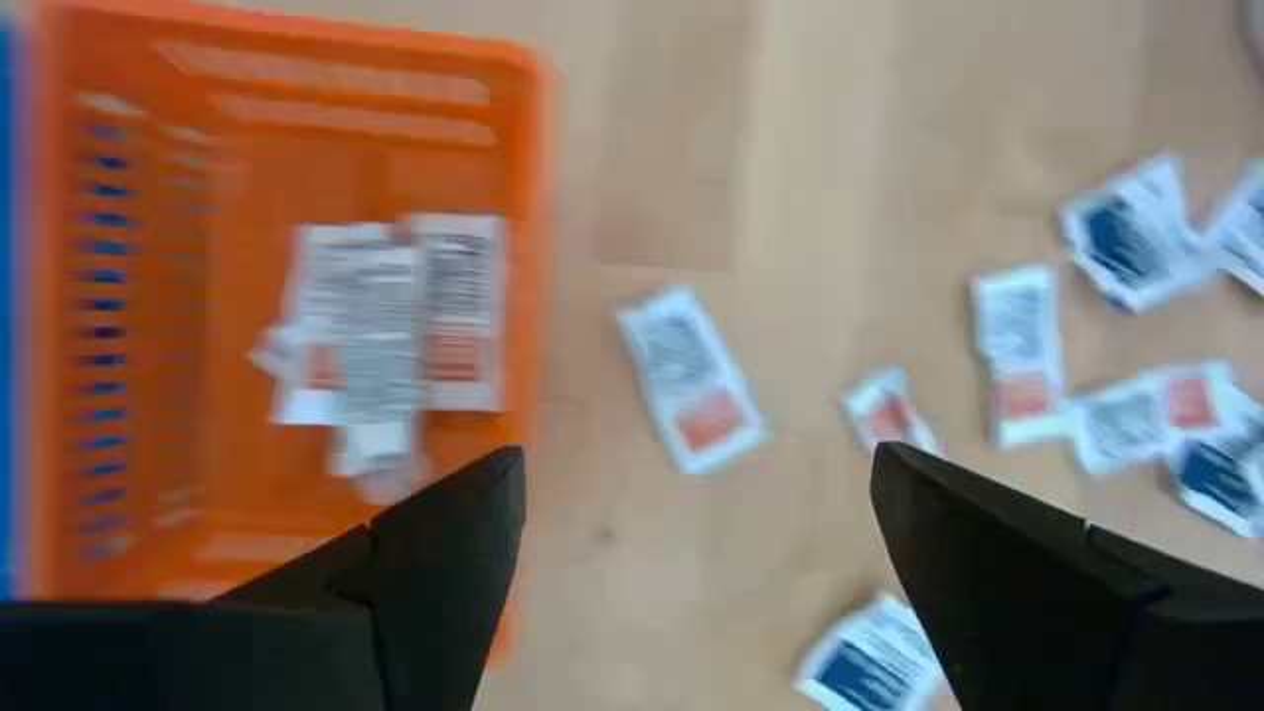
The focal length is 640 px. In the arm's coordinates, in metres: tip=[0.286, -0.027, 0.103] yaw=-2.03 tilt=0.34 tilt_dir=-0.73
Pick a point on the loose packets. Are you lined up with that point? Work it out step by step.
Loose packets: at (688, 376)
Going straight down, the gripper lands at: (635, 404)
Error right in the picture ≈ 0.017 m
Error up in the picture ≈ 0.010 m
Picture right, in the arm's axes = (cos(yaw), sin(yaw)) = (cos(-2.03), sin(-2.03)) = (-0.443, -0.896)
Picture up, in the arm's axes = (-sin(yaw), cos(yaw)) = (0.896, -0.443)
Move = error right × picture right + error up × picture up = 0.017 × (-0.443, -0.896) + 0.010 × (0.896, -0.443) = (0.001, -0.020) m
New position = tip + move = (0.286, -0.027) + (0.001, -0.020) = (0.287, -0.047) m
Distance to move = √(0.001² + (-0.020)²) = 0.02002 m
Lined up (within 0.02 m)? 0.02002 ≥ 0.02, so no
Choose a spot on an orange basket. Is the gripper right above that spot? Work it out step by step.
Orange basket: at (198, 160)
Going straight down, the gripper lands at: (635, 404)
Error right in the picture ≈ -0.132 m
Error up in the picture ≈ 0.074 m
Picture right, in the arm's axes = (cos(yaw), sin(yaw)) = (cos(-2.03), sin(-2.03)) = (-0.443, -0.896)
Picture up, in the arm's axes = (-sin(yaw), cos(yaw)) = (0.896, -0.443)
Move = error right × picture right + error up × picture up = -0.132 × (-0.443, -0.896) + 0.074 × (0.896, -0.443) = (0.125, 0.085) m
New position = tip + move = (0.286, -0.027) + (0.125, 0.085) = (0.411, 0.058) m
Distance to move = √(0.125² + 0.085²) = 0.151 m
Lined up (within 0.02 m)? 0.151 ≥ 0.02, so no
